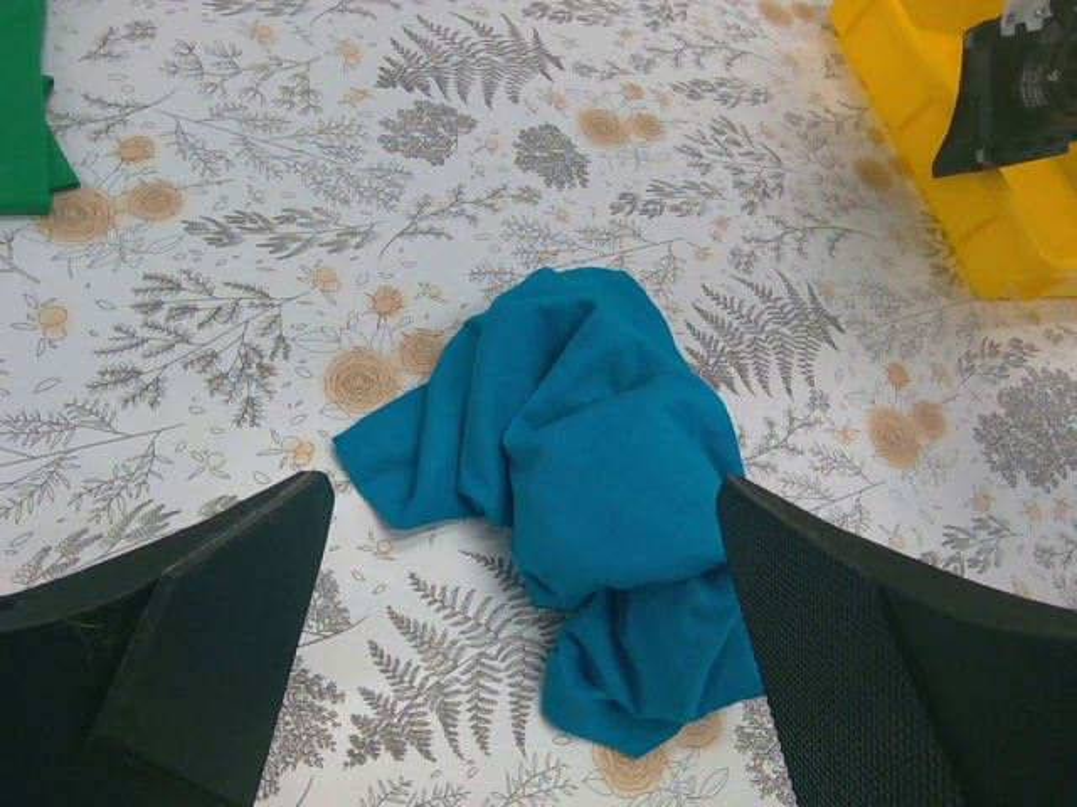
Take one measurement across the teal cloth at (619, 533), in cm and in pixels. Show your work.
Real size ≈ 23.9 cm
Edge pixels: (456, 336), (754, 696)
Size in the image = √((754 - 456)² + (696 - 336)²) = 467 px
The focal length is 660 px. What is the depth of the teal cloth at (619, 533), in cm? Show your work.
Depth = focal length · real size / size in the image = 660 · 23.9 / 467 = 33.8 cm
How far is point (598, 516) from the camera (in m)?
0.297
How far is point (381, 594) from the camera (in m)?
0.325
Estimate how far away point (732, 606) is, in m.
0.285
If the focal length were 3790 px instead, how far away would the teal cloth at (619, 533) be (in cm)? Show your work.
Depth = focal length · real size / size in the image = 3790 · 23.9 / 467 = 194.0 cm
